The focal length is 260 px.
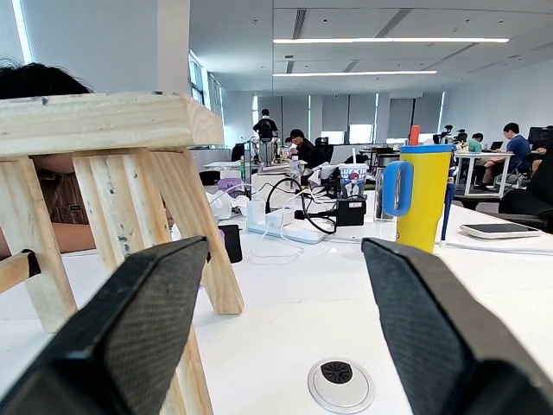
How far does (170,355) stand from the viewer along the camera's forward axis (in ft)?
0.24

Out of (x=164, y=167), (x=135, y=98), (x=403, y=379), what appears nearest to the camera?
(x=403, y=379)

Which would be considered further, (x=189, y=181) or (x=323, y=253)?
(x=323, y=253)

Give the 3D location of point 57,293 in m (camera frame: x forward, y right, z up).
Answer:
(0.288, -0.247, -0.075)

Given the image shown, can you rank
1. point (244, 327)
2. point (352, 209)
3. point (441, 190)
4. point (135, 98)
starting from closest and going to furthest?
1. point (135, 98)
2. point (244, 327)
3. point (441, 190)
4. point (352, 209)

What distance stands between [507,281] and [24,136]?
0.57 metres

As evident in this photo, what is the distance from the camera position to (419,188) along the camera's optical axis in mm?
476

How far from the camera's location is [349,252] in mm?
544

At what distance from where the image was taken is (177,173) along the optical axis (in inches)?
9.39

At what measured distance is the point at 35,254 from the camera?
10.32 inches

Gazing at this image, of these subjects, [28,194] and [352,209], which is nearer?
[28,194]

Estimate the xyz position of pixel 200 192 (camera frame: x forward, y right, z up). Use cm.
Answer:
(25.2, -7.8, 3.2)

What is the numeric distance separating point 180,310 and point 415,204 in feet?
1.64

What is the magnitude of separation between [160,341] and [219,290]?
25.6cm

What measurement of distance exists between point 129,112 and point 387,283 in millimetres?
135

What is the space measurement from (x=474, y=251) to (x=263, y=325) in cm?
46.6

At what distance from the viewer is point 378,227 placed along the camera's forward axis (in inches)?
27.31

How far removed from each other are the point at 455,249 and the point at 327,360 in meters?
0.42

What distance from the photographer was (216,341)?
0.985 feet

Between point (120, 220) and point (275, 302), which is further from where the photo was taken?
point (275, 302)

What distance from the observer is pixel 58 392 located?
0.04 m

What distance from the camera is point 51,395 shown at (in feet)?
0.14

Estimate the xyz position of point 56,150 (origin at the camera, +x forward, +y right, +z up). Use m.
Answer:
(0.128, -0.110, 0.037)
